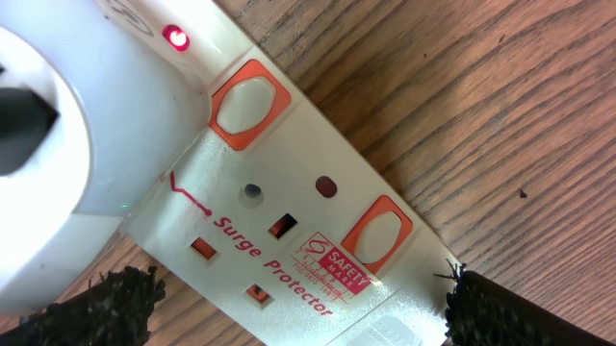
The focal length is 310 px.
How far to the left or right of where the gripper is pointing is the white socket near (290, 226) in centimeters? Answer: The arm's lateral step to align the jaws with the white socket near (290, 226) is 0.4 centimetres left.
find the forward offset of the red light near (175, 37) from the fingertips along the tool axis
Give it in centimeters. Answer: To be level with the red light near (175, 37), the gripper must still advance 1.0 centimetres.
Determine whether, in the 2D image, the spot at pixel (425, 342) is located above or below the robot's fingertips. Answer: In the 2D image, the spot at pixel (425, 342) is below the robot's fingertips.
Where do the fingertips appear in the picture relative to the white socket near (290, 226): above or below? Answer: In the picture, the fingertips are below the white socket near (290, 226).
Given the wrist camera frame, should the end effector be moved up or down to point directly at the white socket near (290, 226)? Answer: For pointing at the white socket near (290, 226), the required shift in the wrist image is up.
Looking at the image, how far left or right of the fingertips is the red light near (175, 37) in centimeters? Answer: Laterally, the red light near (175, 37) lies away from the gripper tips by 3.1 centimetres left.
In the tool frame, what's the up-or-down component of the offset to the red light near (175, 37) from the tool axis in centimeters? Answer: The up/down move of the end effector in its own frame that lines it up with the red light near (175, 37) is 6.9 centimetres up.
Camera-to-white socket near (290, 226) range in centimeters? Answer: From the viewpoint of this photo, the white socket near (290, 226) is 9.0 centimetres away.
